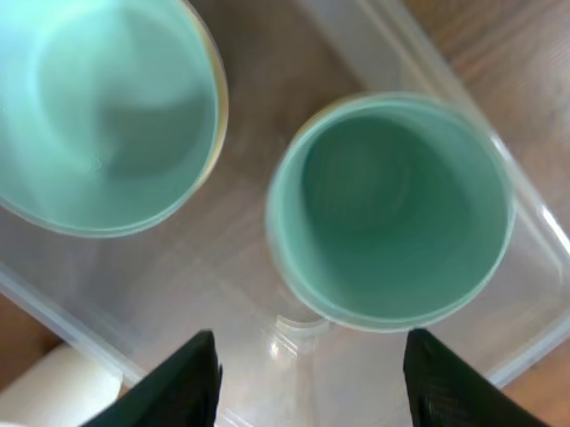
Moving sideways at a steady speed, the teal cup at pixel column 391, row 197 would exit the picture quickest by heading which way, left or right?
Right
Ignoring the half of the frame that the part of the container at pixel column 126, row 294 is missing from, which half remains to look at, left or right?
Left
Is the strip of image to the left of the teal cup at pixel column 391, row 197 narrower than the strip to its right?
No
